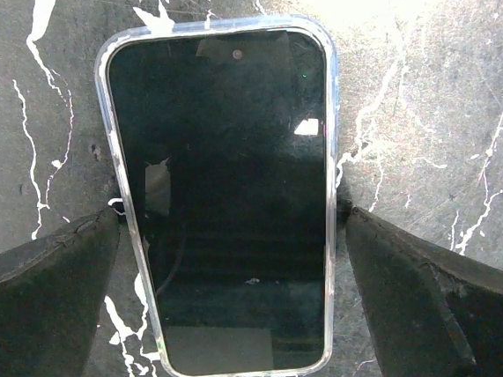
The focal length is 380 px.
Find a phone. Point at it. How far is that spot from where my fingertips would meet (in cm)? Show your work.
Where the fingertips would meet: at (231, 215), depth ≈ 14.9 cm
Phone: at (219, 87), depth ≈ 12.4 cm
Forward = object depth - fingertip depth = 12.4 - 14.9 = -2.5 cm
Right of the fingertips ≈ -0.3 cm
Down from the fingertips ≈ -4.4 cm
Distance = sqrt(forward^2 + right^2 + down^2) = sqrt((-2.5)^2 + (-0.3)^2 + (-4.4)^2) = 5.1 cm
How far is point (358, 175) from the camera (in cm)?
14.4
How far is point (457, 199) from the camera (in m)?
0.148
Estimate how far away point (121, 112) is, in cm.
12.5
